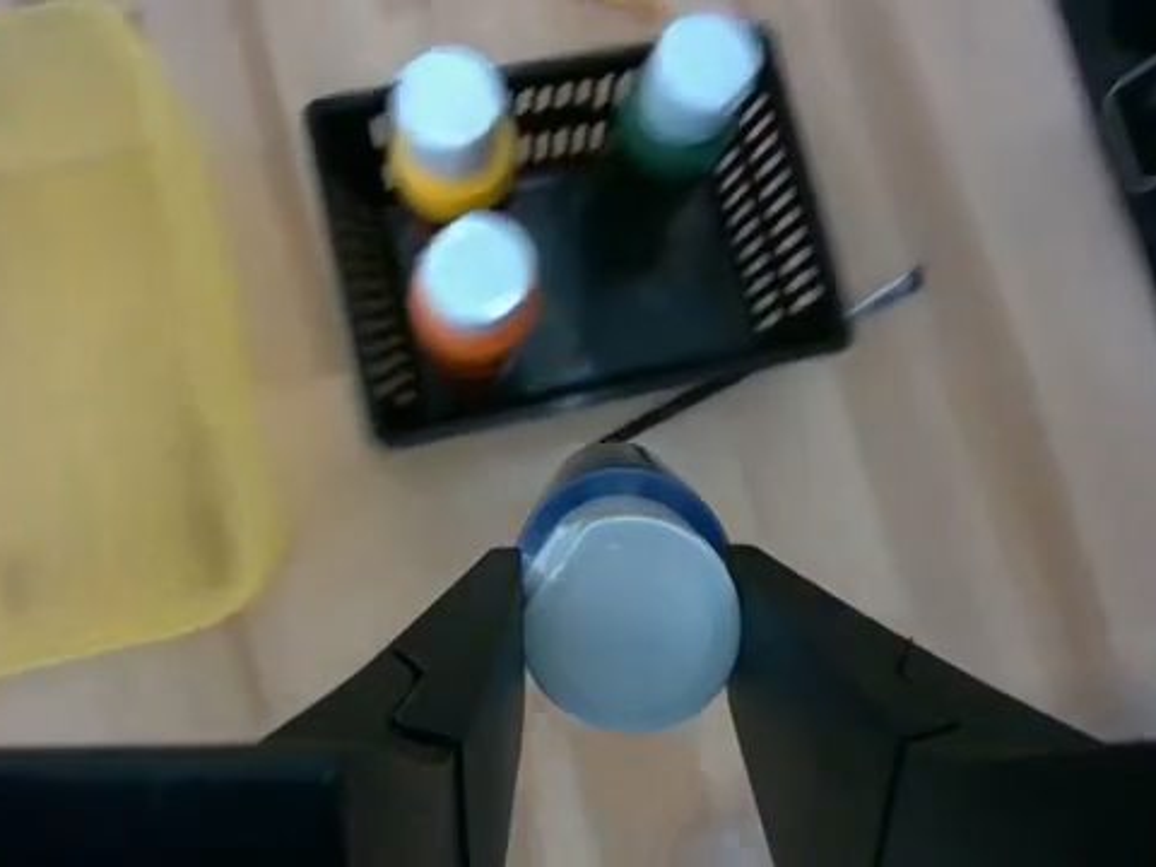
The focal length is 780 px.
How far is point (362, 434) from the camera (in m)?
0.282
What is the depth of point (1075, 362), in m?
0.309
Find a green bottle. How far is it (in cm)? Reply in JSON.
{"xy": [673, 128], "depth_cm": 21.0}
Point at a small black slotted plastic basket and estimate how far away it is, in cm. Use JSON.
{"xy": [730, 311], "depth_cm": 29.6}
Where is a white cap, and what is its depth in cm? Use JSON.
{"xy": [704, 63], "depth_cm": 19.9}
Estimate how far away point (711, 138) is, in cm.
21.2
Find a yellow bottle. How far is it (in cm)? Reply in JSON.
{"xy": [453, 124], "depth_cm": 19.2}
